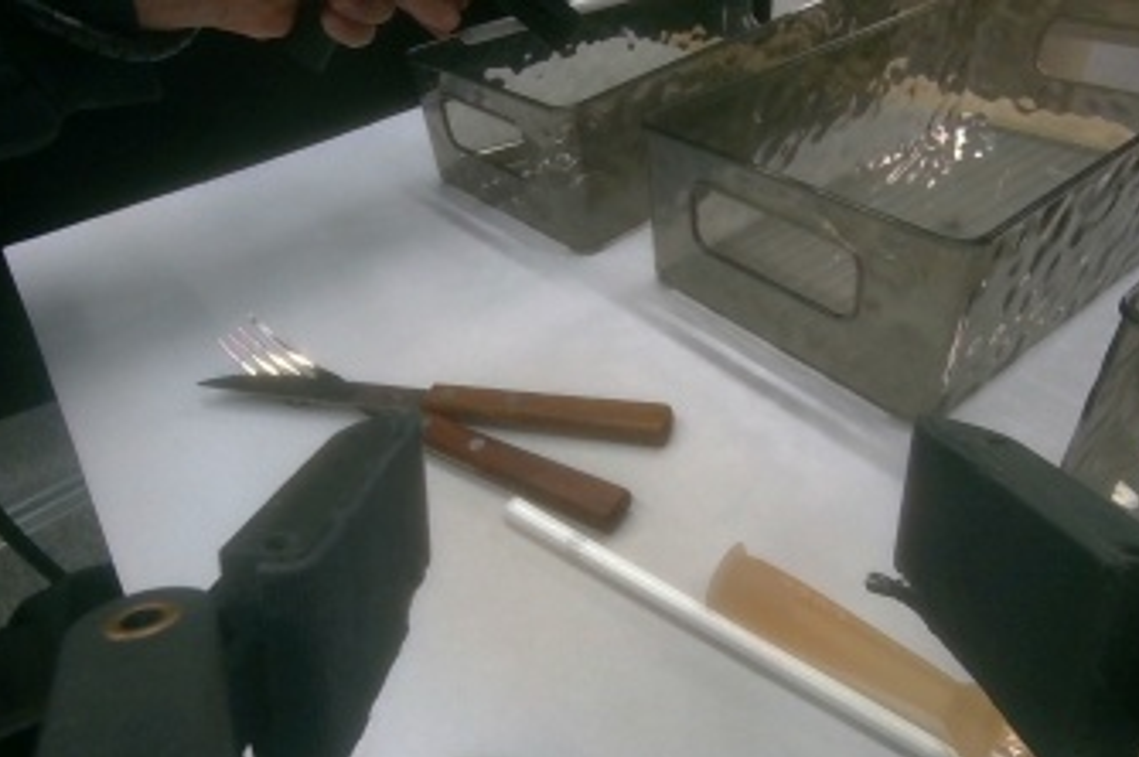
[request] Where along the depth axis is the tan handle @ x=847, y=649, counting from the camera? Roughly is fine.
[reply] 20 cm
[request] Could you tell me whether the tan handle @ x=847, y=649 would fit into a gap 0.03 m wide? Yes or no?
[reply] yes
